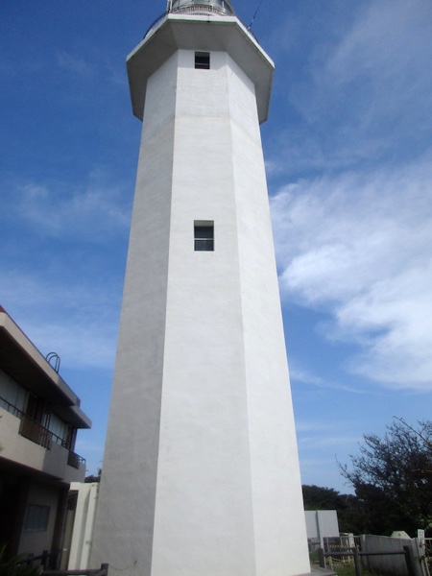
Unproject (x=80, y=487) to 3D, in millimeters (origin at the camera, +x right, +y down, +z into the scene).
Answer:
(-3028, 4440, 9820)

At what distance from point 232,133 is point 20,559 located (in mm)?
11344

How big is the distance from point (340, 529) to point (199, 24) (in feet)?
98.6

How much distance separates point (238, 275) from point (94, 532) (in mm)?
6127

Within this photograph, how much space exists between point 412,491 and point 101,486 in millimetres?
16795

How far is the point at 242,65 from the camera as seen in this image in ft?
51.3

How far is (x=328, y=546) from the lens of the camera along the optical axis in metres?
18.8

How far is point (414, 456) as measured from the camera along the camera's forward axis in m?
23.1

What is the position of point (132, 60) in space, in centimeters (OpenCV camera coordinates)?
(-296, -800, 1552)

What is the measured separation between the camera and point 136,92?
1688cm

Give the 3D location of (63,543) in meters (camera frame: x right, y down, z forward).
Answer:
(-6.86, 11.54, 19.88)

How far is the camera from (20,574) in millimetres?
6188

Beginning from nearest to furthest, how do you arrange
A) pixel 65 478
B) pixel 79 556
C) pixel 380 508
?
pixel 79 556, pixel 65 478, pixel 380 508

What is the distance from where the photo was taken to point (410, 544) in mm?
11711

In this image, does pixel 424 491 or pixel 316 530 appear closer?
pixel 316 530

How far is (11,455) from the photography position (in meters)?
12.0

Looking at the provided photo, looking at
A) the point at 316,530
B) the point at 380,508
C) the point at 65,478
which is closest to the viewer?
the point at 316,530

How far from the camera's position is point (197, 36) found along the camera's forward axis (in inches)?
578

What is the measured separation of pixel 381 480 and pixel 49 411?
19.1m

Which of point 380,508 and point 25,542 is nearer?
point 25,542

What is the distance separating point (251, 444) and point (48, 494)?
14362 millimetres

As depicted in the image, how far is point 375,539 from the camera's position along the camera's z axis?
16094mm
